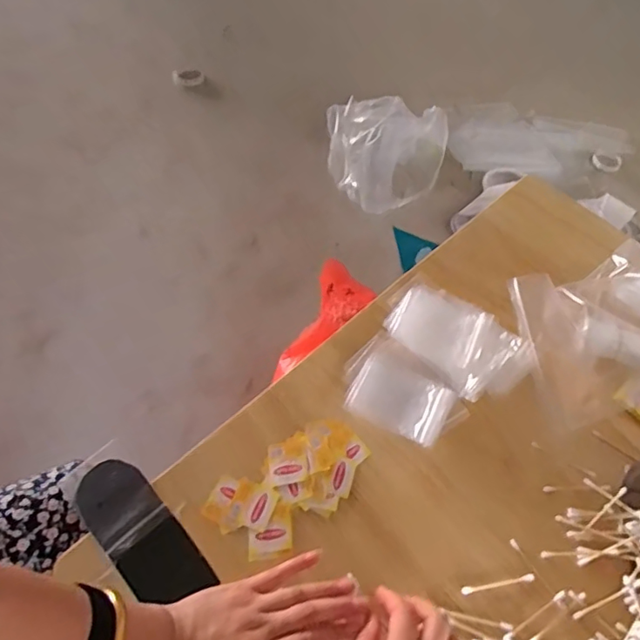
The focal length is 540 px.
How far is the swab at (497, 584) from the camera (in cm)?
50.7
